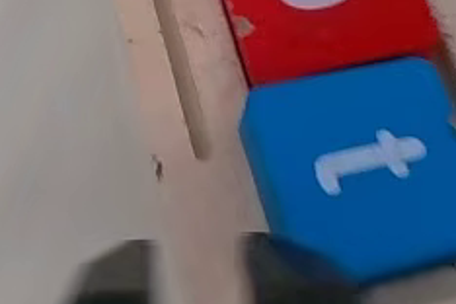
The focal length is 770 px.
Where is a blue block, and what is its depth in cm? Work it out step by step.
Location: (369, 180)
Opposite edges: (341, 72), (401, 272)
Size in pixels = sqrt((401 - 341)^2 + (272 - 72)^2) = 209 px
Actual size: about 3.2 cm
Distance = focal length * actual size / size in pixels = 770 * 3.2 / 209 = 11.8 cm
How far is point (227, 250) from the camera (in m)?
0.119
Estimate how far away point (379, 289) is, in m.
0.111
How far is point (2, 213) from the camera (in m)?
0.148
